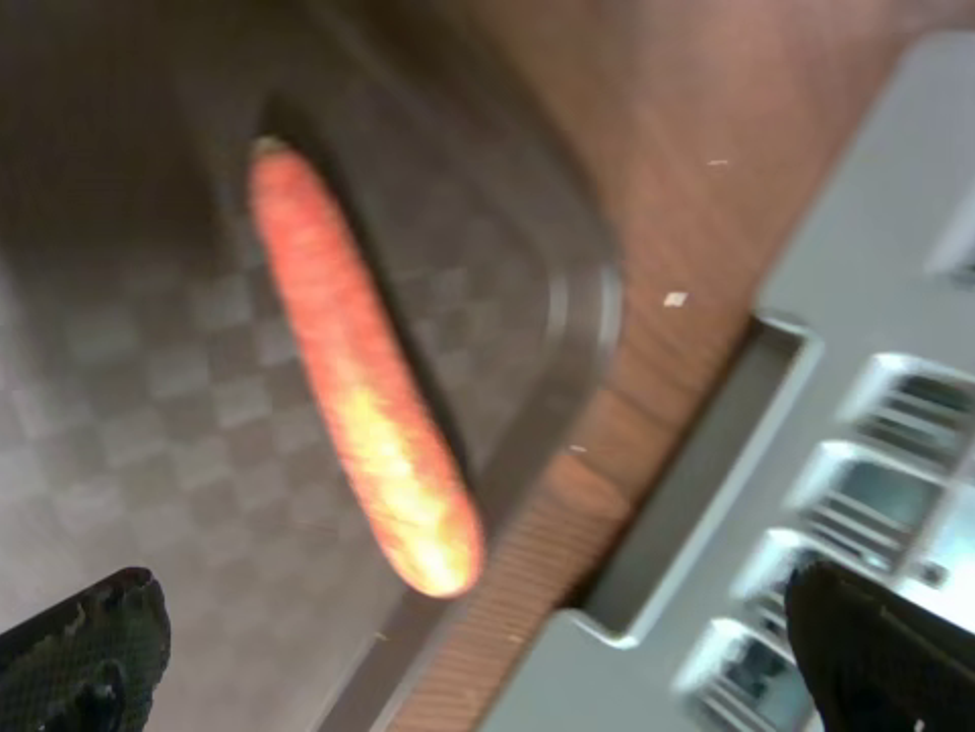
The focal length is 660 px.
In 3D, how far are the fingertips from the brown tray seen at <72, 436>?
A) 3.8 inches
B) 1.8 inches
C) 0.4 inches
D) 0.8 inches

A) 3.8 inches

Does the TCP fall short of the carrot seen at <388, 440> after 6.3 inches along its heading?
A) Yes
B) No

B) No

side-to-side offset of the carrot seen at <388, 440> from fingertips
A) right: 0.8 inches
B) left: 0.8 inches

B) left: 0.8 inches

